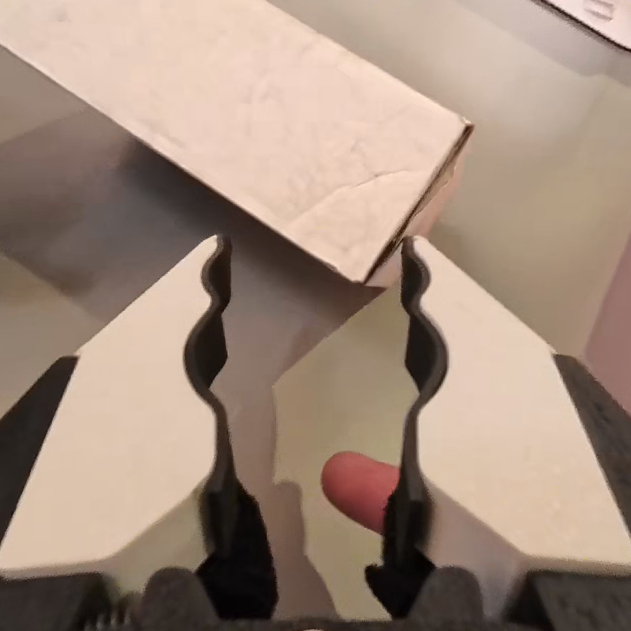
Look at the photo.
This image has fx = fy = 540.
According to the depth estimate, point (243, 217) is 25.3 cm from the camera.
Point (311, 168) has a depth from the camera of 14.7 cm.
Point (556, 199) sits 29.5 cm from the camera.
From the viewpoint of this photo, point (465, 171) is 29.3 cm away.
